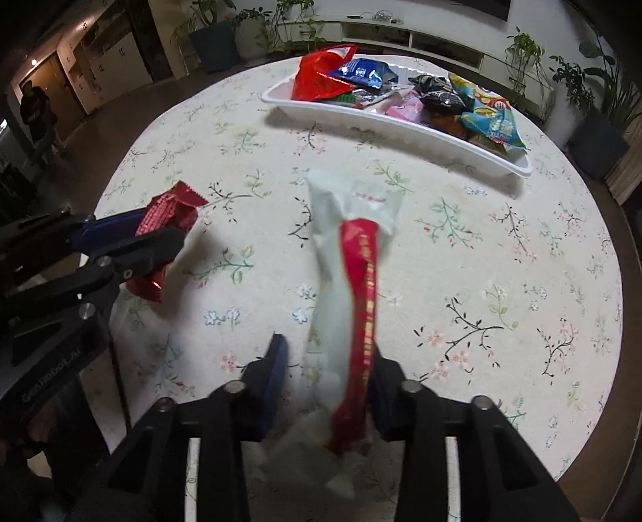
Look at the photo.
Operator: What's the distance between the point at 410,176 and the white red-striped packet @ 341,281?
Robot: approximately 0.121 metres
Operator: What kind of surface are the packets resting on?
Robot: They're on a round table with a pale covering patterned with flowers and leafy sprigs.
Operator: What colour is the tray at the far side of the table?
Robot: The tray is white.
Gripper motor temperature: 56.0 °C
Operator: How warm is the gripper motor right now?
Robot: The gripper motor is at 56.0 °C.
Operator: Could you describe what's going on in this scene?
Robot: Black robot grippers reach over a round table, with a clear plastic packet bearing a red stripe between the nearest jaws and a shiny red wrapper held by another gripper on the left. A white tray full of colourful snack packets sits at the far side of the table. Potted plants and a low white cabinet stand in the background.
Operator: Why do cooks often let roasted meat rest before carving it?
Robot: Resting helps the meat hold on to its juices when it is cut.
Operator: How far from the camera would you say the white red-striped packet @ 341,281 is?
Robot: approximately 0.107 metres
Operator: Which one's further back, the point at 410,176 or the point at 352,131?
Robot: the point at 352,131
